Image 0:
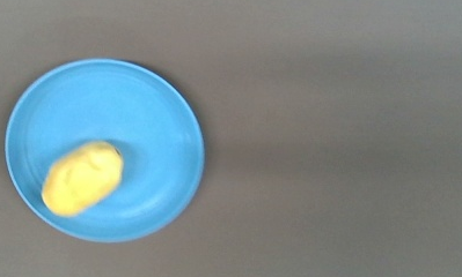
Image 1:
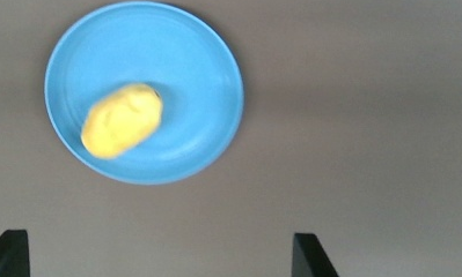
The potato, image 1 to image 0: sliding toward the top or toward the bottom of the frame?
toward the bottom
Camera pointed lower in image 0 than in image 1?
no
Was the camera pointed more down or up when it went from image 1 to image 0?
up
